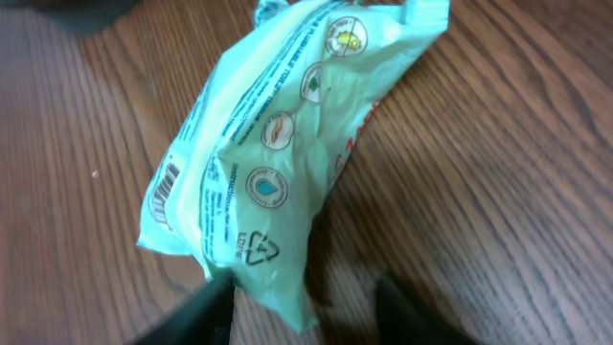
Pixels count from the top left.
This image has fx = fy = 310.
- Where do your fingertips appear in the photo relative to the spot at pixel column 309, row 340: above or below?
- above
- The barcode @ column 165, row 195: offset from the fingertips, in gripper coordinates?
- left by 0.043 meters / up by 0.025 meters / forward by 0.012 meters
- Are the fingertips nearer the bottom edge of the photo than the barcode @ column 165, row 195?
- yes
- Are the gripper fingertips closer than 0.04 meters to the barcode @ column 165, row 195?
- no
